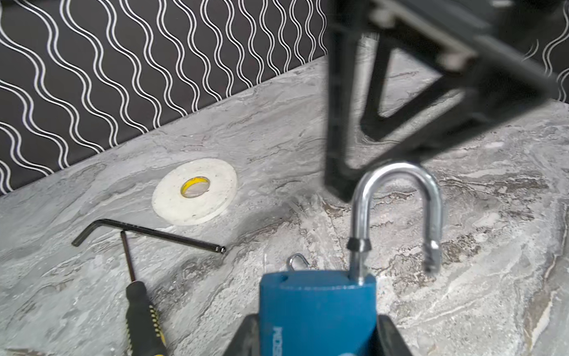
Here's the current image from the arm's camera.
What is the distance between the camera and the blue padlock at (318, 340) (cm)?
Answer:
7.9cm
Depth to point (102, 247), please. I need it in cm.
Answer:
38.8cm
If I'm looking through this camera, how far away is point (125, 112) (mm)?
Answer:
573mm
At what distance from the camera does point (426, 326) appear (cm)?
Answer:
25.3cm
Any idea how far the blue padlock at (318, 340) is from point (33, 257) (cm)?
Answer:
45.4cm
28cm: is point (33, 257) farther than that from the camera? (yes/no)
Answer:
yes
